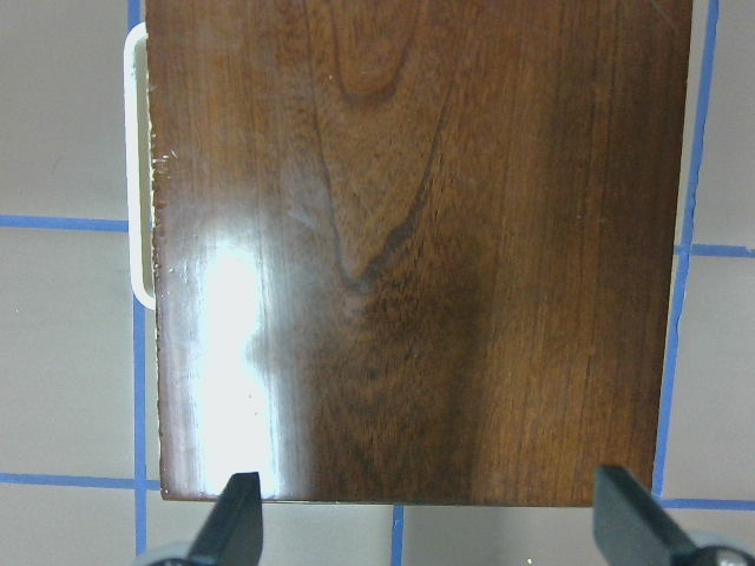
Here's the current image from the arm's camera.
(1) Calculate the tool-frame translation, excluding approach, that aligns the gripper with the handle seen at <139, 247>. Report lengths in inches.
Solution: left 6.3 / up 2.4
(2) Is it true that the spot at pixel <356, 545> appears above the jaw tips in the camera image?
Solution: no
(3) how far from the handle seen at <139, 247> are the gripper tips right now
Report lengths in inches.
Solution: 9.7
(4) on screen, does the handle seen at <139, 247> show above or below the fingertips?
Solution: above
